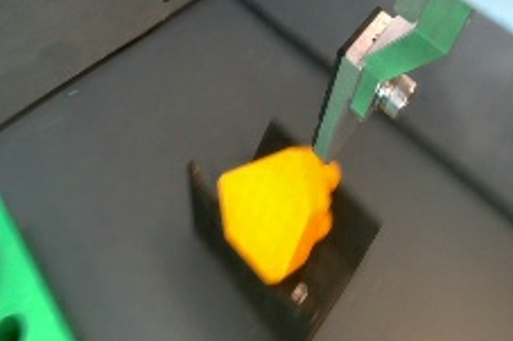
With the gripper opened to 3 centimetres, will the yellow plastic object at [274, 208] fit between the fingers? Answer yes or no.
no

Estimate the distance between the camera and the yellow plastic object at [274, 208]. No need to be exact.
23 centimetres

